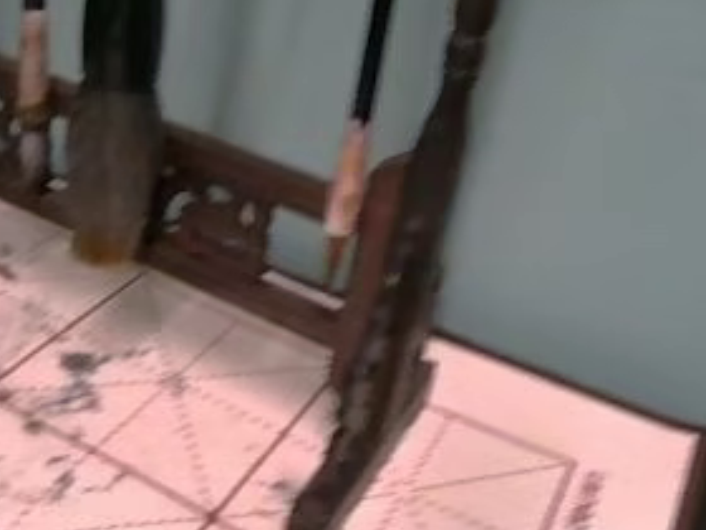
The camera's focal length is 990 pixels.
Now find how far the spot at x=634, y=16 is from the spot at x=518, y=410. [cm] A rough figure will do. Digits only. 16
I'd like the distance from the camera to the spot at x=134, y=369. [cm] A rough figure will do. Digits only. 39
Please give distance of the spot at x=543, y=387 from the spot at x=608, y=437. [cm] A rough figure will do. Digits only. 4
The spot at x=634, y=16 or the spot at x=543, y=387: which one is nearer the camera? spot at x=634, y=16
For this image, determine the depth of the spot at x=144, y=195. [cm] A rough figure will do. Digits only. 34
